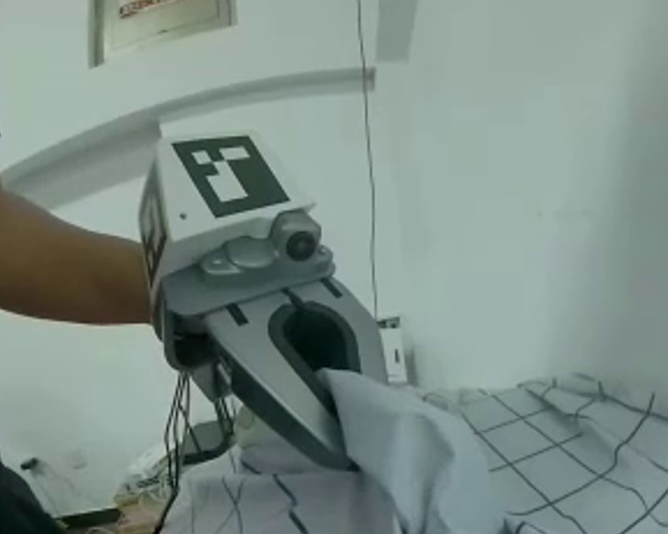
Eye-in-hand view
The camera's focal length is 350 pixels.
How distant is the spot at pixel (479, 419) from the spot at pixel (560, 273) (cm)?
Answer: 27
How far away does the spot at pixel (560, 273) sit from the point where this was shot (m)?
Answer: 0.47
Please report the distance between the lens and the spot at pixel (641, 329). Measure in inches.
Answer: 13
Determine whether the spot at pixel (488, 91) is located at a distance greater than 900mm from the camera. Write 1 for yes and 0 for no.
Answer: 0
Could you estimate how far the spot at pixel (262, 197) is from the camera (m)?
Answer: 0.21
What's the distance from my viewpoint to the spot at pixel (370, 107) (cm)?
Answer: 113
